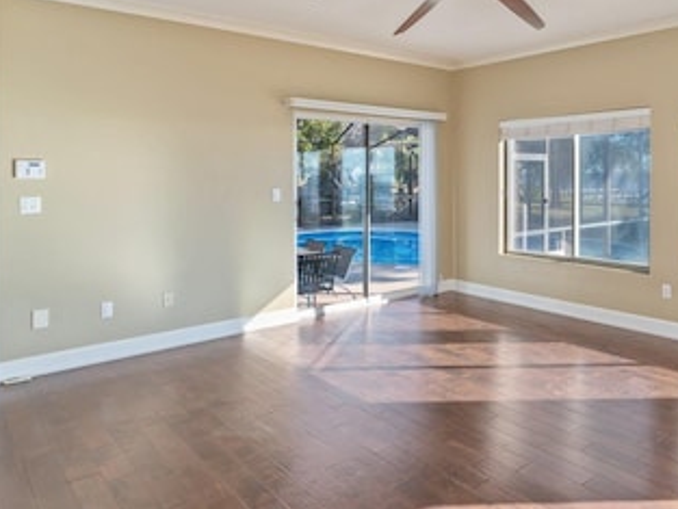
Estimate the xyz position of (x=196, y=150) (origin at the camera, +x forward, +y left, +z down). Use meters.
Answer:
(5.54, 1.17, -0.93)

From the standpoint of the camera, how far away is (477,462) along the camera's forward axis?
3.19 meters

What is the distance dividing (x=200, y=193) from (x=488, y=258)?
10.6ft

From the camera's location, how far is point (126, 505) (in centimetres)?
311

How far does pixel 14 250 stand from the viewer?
4888mm

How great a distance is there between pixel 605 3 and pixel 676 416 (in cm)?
304

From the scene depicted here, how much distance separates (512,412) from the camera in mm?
3761

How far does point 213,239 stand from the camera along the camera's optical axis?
18.7 feet

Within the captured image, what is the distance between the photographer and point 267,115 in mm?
5841

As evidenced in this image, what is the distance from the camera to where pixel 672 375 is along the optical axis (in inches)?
163

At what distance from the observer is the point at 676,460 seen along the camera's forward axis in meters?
2.99

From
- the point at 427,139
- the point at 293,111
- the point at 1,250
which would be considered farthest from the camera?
the point at 427,139

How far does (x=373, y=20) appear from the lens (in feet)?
16.9

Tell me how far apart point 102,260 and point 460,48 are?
384 centimetres

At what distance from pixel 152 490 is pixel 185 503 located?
0.23m

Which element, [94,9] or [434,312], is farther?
[434,312]

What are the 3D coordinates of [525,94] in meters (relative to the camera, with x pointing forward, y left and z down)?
(6.18, -2.02, -1.73)

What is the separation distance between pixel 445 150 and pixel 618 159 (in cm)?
224

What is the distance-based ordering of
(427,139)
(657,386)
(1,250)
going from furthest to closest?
(427,139) > (1,250) > (657,386)

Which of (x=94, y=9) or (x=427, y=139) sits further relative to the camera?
(x=427, y=139)

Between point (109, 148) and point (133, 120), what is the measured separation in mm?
289

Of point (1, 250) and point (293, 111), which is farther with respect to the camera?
point (293, 111)

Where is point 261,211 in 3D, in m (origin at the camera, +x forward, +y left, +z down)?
(5.95, 0.67, -0.44)
